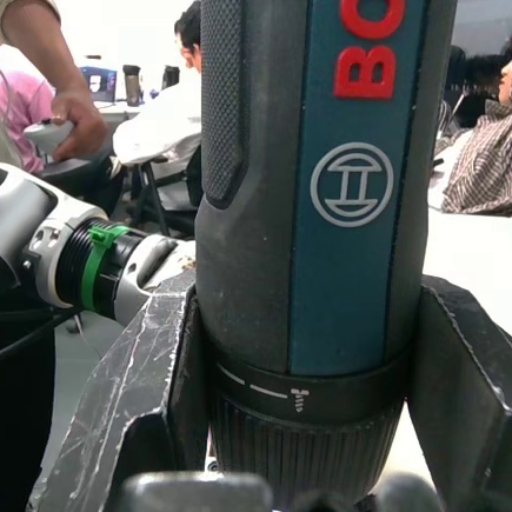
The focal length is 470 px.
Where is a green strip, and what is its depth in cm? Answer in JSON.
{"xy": [101, 238], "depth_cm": 25.1}
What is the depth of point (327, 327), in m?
0.068
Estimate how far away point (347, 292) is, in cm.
6.7
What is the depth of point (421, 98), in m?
0.062
